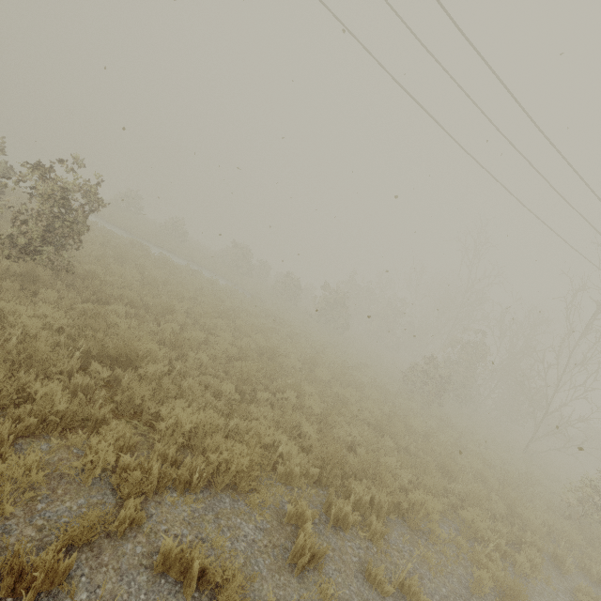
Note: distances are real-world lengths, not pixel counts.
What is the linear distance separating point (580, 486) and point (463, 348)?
29.3 ft

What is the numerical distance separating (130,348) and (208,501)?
10.7ft

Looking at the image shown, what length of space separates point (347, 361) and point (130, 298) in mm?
10802

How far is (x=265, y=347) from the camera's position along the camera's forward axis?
11.1m

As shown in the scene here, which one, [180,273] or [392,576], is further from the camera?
[180,273]

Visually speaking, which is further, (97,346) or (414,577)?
(97,346)

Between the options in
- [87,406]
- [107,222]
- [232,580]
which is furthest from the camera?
[107,222]

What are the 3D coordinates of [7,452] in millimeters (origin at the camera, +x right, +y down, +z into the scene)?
(-3157, 1631, 3232)

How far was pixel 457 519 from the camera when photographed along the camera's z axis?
644cm

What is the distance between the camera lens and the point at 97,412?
14.3 ft

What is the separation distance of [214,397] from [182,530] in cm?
350

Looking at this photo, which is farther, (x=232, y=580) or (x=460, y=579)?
(x=460, y=579)

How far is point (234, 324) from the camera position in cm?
1214

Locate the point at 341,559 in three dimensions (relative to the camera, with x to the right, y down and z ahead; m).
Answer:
(0.58, 3.67, 4.26)

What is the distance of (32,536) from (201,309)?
30.3 feet

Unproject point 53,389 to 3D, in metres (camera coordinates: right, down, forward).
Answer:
(-3.34, 1.20, 4.07)

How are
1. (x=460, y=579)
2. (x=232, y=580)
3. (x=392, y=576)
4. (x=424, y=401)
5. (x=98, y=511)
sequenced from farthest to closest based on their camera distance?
(x=424, y=401) → (x=460, y=579) → (x=392, y=576) → (x=232, y=580) → (x=98, y=511)

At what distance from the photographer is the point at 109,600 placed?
2.64 metres

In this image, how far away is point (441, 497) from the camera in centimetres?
781

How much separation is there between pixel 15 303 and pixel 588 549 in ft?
50.2

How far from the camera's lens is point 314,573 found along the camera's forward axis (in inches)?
152
